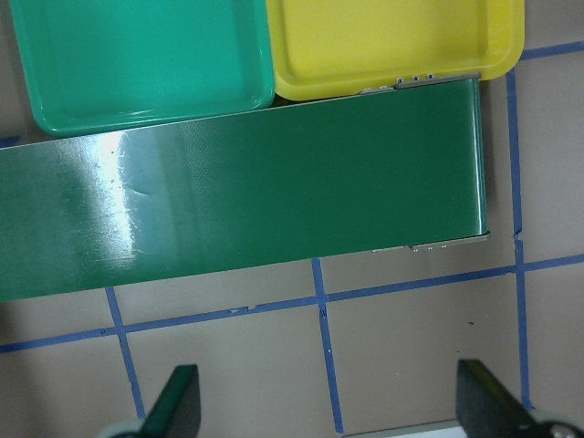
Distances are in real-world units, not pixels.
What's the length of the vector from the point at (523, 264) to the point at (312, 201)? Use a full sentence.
The actual distance between the point at (523, 264) and the point at (312, 201) is close to 0.279 m.
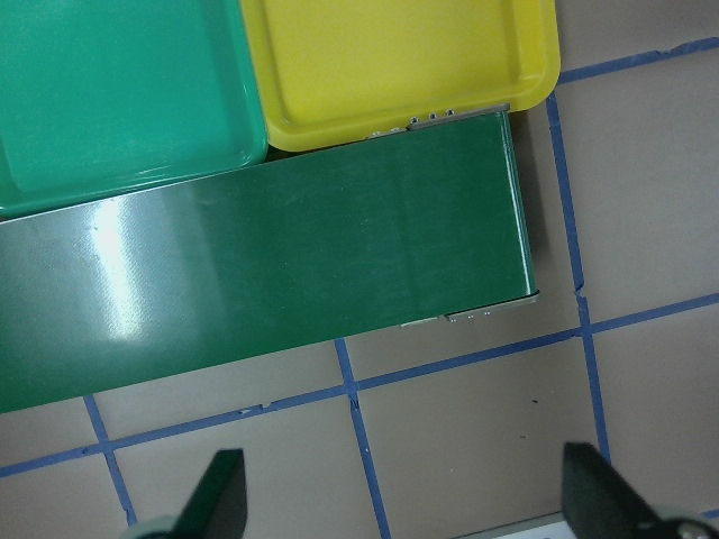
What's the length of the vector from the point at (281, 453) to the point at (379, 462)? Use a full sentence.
The actual distance between the point at (281, 453) and the point at (379, 462) is close to 0.099 m.
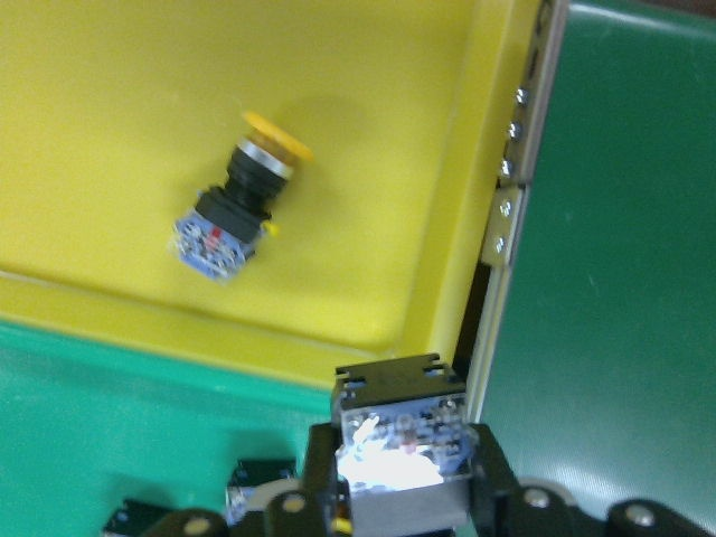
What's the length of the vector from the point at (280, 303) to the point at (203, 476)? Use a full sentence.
The actual distance between the point at (280, 303) and the point at (203, 476) is close to 0.107 m.
